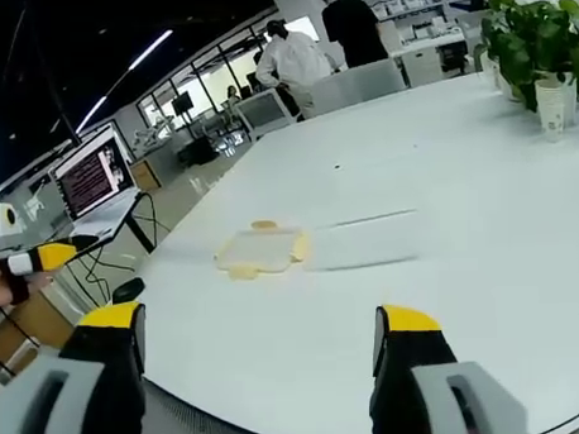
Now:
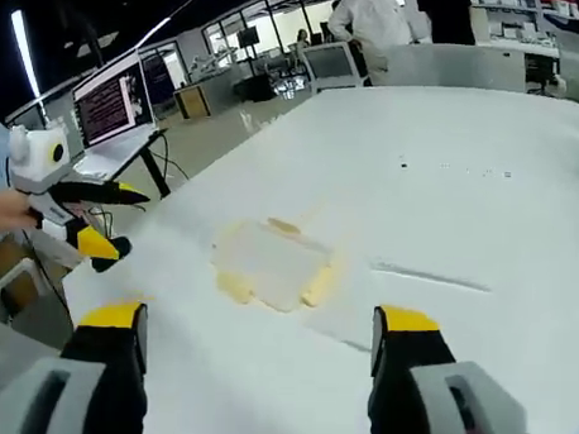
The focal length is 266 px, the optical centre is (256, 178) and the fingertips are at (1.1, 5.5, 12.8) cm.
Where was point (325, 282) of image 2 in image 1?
[303, 244]
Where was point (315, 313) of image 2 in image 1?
[303, 264]
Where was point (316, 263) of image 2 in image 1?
[293, 238]
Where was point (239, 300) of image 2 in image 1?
[249, 278]
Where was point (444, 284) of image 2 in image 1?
[384, 219]
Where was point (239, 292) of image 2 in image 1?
[247, 274]
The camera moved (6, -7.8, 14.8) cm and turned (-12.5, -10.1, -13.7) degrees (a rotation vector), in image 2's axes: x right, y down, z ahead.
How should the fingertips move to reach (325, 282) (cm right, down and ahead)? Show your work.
Same point in image 1: (303, 244)
Lens distortion: too large to triangulate
Depth ≈ 29.1 cm
Right of the camera ≈ 8.2 cm
Down from the camera ≈ 12.3 cm
Offset = (right, down, depth) − fingertips = (8.2, 12.3, 29.1) − (1.1, 5.5, 12.8) = (7.1, 6.8, 16.3) cm
Between the fingers? no
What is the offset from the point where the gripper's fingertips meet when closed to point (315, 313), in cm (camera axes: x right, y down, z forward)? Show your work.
Same point in image 1: (303, 264)
Lens distortion: too large to triangulate
Depth ≈ 26.1 cm
Right of the camera ≈ 6.5 cm
Down from the camera ≈ 14.7 cm
Offset = (right, down, depth) − fingertips = (6.5, 14.7, 26.1) − (1.1, 5.5, 12.8) = (5.4, 9.2, 13.3) cm
Between the fingers? no
